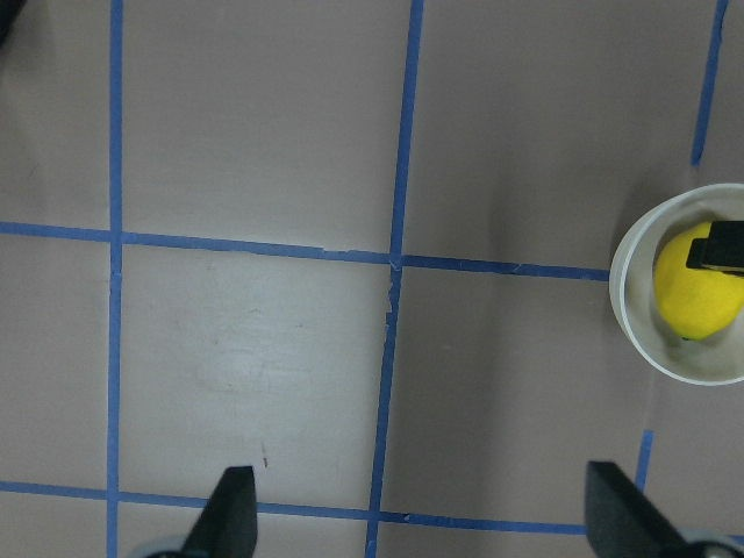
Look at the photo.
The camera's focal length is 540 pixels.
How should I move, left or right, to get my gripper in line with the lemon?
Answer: right
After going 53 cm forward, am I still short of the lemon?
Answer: No
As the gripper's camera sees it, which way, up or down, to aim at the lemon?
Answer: up
